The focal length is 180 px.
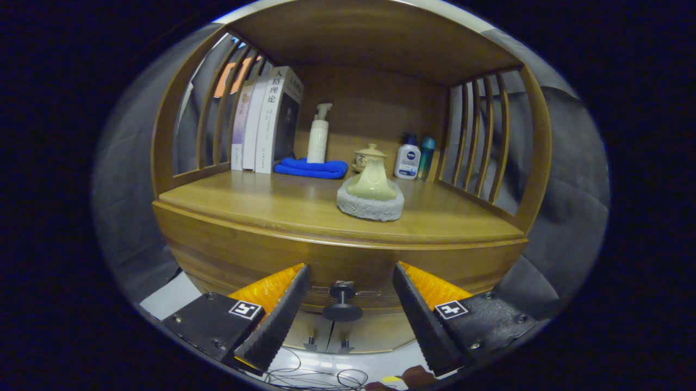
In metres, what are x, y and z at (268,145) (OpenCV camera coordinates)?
(-0.162, -0.117, 0.295)

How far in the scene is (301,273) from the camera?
122 millimetres

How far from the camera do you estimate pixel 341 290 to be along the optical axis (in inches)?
5.16

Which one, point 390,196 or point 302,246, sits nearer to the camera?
point 302,246

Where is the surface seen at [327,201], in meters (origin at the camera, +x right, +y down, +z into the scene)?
(-0.031, 0.004, 0.208)

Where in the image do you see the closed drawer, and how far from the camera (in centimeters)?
[342,266], 13.9 centimeters

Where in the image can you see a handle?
(371, 196)

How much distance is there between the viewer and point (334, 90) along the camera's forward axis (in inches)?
15.61

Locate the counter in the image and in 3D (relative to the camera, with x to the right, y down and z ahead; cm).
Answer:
[261,203], at (-9.9, 0.7, 17.0)

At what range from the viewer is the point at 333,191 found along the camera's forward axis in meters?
0.25

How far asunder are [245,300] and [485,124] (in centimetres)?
47.7

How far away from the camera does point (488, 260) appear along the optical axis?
15.0 centimetres

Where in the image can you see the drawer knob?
[342, 302]

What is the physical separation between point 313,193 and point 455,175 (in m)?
0.35

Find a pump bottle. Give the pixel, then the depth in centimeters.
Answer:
(318, 136), 39.5 centimeters

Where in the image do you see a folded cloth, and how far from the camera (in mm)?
(311, 168), 325 mm

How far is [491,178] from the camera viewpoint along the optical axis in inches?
10.60

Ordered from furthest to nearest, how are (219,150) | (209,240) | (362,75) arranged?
(362,75) > (219,150) > (209,240)

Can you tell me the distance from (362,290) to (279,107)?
0.37 m

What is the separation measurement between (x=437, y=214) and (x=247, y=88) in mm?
444

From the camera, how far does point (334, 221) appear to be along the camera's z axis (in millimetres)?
156

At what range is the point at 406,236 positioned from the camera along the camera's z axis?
0.477 ft

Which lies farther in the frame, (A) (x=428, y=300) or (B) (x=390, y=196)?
(B) (x=390, y=196)
